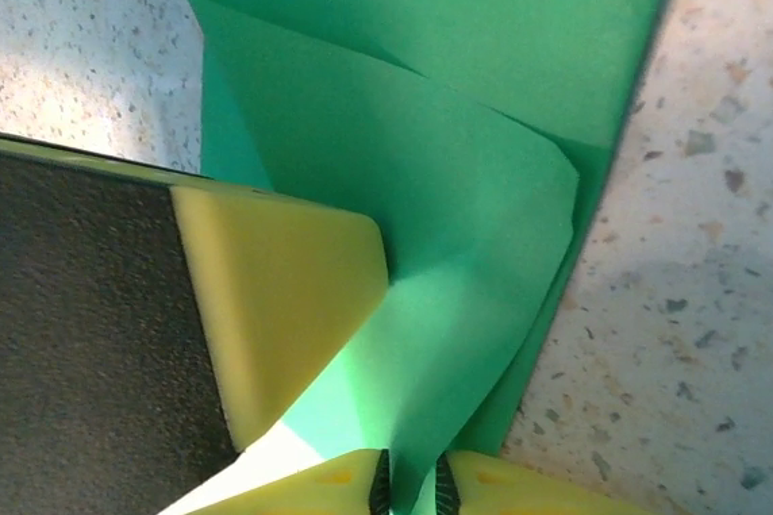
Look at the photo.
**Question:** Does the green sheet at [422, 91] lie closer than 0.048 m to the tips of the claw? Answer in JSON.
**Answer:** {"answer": false}

